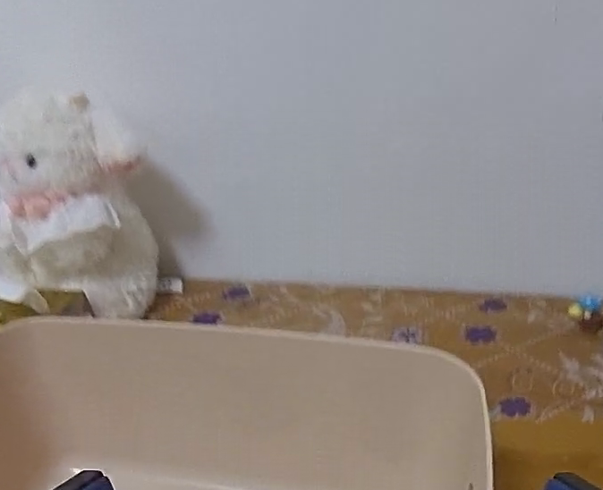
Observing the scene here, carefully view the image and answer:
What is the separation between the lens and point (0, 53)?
2.100 ft

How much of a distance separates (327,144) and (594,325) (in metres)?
0.296

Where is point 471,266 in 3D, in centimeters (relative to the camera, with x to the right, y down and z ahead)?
(16.3, 1.9, 63.2)

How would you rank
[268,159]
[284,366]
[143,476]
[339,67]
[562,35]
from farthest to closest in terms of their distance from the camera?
[268,159]
[339,67]
[562,35]
[143,476]
[284,366]

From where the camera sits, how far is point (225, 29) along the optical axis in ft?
1.932

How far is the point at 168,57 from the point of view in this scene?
2.001 ft

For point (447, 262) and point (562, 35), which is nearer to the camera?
point (562, 35)

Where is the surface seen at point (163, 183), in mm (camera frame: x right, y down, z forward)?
(-140, -63, 666)

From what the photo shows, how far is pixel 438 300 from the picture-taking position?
2.050 feet

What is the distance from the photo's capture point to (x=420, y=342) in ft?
1.847

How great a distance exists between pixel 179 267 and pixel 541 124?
15.43 inches

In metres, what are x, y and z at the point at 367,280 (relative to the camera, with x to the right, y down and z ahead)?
(0.065, 0.035, 0.663)

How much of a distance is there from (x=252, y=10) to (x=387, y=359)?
0.370 metres

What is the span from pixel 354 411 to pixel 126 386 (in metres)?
0.142

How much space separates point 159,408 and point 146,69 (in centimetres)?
35.7

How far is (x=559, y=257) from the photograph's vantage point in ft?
1.996

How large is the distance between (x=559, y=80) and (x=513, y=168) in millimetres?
92

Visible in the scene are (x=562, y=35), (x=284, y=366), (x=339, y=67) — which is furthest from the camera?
(x=339, y=67)

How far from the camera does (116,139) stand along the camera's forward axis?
1.847 ft

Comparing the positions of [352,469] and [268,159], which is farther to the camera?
[268,159]

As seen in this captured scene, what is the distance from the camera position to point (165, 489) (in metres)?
0.406

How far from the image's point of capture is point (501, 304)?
2.002 feet

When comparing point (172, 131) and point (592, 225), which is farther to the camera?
point (172, 131)
